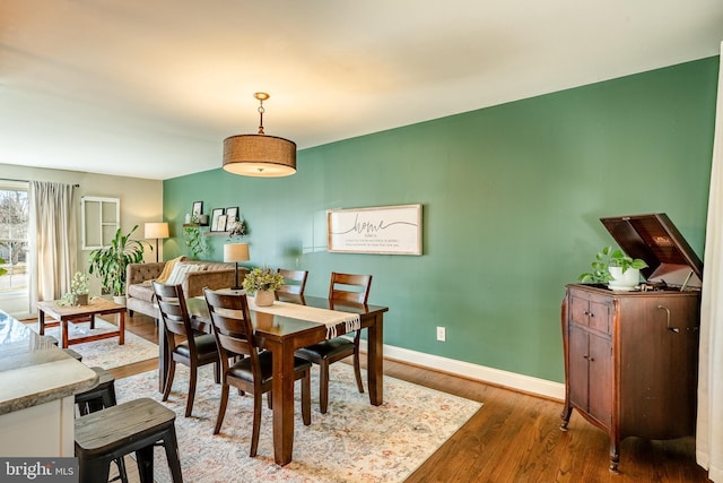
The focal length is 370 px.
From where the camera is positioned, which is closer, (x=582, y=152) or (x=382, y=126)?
(x=582, y=152)

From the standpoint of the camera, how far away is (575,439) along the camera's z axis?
7.51ft

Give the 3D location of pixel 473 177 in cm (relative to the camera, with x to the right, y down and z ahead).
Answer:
(99, -57, 326)

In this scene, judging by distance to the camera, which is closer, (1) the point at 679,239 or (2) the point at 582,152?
(1) the point at 679,239

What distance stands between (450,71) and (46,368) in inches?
101

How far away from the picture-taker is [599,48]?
219 centimetres

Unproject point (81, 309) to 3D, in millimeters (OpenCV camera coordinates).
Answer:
(-3097, 751, 4098)

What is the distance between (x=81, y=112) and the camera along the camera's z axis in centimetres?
325

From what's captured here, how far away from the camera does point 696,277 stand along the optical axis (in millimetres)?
2100

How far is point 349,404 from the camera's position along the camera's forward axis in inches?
108

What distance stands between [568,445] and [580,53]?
2.37 m

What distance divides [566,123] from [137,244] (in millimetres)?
6852

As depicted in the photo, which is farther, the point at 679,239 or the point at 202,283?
the point at 202,283

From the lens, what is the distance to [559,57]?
230 centimetres

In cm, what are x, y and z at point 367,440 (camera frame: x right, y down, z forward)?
(4, 122, 228)

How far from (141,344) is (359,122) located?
3475 millimetres

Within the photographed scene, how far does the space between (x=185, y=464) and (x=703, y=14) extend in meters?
3.57

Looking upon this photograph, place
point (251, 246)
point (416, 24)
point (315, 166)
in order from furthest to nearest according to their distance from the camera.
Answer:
1. point (251, 246)
2. point (315, 166)
3. point (416, 24)

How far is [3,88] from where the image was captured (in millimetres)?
2725

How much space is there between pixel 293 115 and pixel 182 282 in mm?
2879

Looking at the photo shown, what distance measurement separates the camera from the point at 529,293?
2.96 m

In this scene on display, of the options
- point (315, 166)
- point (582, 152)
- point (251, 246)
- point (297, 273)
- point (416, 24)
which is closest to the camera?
point (416, 24)

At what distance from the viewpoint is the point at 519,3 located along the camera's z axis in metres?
1.76
